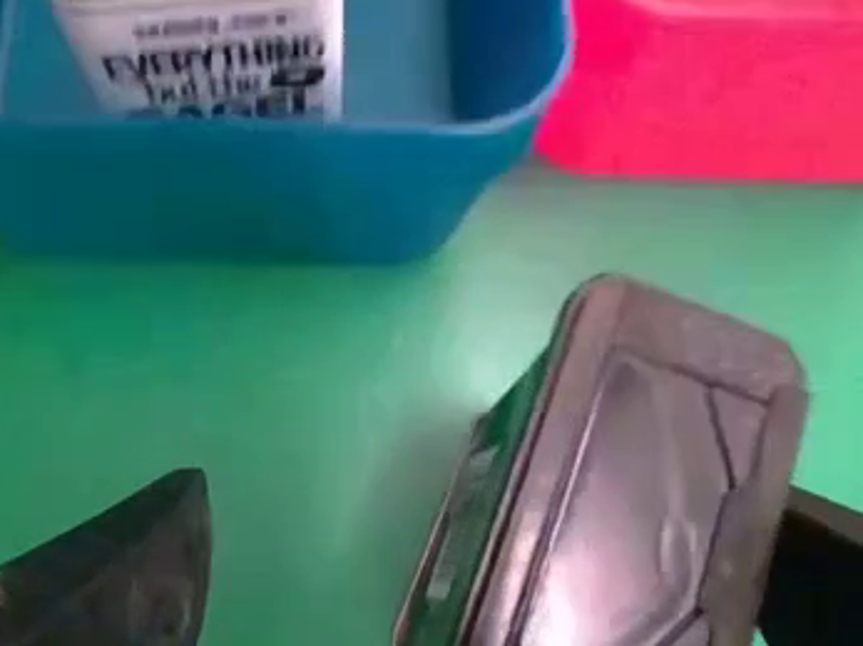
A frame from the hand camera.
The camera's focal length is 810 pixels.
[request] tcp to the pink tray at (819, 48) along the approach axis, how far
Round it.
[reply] Approximately 0.06 meters
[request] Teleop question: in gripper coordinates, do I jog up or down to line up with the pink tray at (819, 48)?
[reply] Up
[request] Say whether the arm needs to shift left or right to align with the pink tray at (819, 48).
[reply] Right
